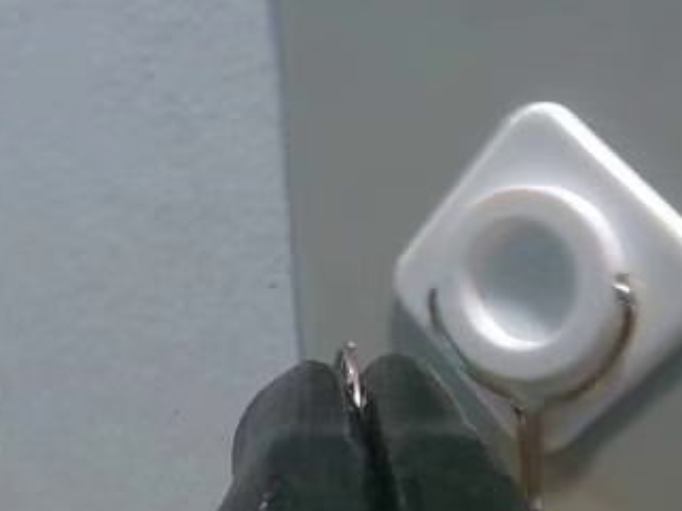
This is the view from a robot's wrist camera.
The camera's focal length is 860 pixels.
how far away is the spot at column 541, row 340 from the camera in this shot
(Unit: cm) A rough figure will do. 13 cm
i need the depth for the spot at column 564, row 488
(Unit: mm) 138 mm
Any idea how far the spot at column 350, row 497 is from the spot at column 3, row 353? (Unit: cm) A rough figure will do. 22 cm
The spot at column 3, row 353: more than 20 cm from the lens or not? yes
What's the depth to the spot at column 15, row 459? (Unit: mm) 262 mm
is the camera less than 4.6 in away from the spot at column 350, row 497 yes
